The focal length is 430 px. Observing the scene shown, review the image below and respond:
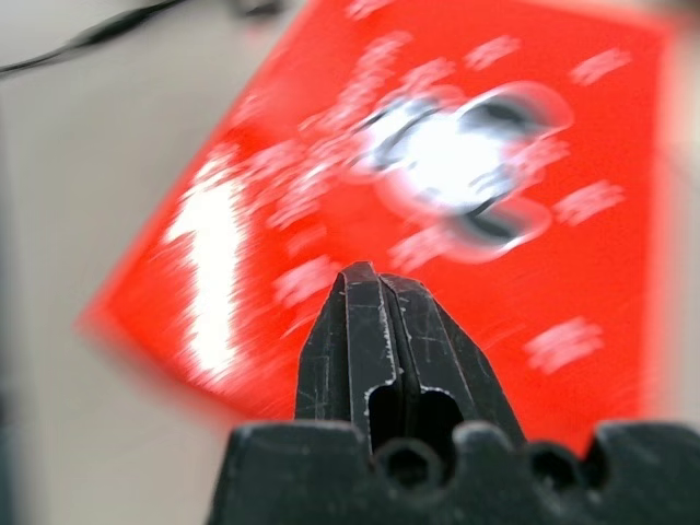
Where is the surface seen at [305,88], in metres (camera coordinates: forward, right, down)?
(0.175, -0.017, -0.070)

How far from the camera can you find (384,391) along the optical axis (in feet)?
0.200

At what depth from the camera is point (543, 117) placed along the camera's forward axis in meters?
0.165

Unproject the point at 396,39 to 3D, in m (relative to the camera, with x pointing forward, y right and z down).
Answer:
(0.184, 0.021, -0.094)

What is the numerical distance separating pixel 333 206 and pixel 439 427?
101 mm

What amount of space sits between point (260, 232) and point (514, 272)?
84mm

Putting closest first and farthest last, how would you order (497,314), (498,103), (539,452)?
(539,452) < (497,314) < (498,103)

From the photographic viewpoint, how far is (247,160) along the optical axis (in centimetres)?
15.8

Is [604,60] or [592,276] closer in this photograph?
[592,276]

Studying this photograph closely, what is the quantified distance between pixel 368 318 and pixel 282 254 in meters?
0.076

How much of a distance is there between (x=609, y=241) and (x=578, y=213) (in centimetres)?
1.3

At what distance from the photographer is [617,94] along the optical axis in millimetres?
172

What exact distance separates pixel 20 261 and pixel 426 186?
20.9 cm

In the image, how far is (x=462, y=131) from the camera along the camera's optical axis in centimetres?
16.2

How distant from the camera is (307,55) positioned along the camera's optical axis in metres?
0.182

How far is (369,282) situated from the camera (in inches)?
3.20

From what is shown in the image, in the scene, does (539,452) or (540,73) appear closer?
(539,452)

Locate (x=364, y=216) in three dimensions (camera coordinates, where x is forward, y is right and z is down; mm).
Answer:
(150, 6, -15)

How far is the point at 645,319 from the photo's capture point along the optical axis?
132 mm

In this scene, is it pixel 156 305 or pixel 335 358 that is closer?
pixel 335 358

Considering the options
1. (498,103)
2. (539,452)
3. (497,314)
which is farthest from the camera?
(498,103)

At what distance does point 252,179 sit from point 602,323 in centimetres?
12.3

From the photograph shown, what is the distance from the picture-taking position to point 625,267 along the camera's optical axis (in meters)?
0.139
